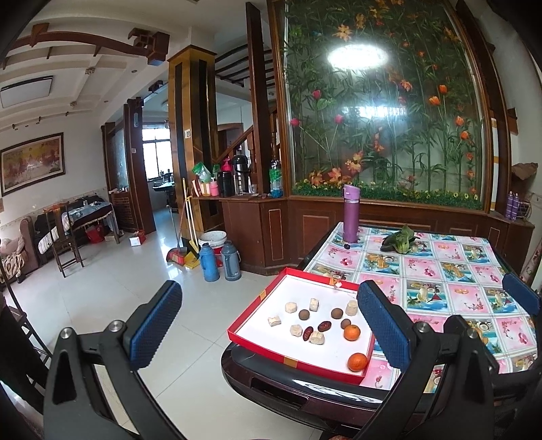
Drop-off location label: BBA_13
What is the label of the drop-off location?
BBA_13
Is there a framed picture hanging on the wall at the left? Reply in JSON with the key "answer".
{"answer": "yes"}
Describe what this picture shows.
A robot gripper's view of a large room, with a tray of small items on a table covered by a patterned cloth, in front of a tall panel painted with flowers and plants.
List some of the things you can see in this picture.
tray, round orange items, purple bottle, patterned tablecloth, broom, framed picture, chair
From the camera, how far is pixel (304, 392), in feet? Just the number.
0.8
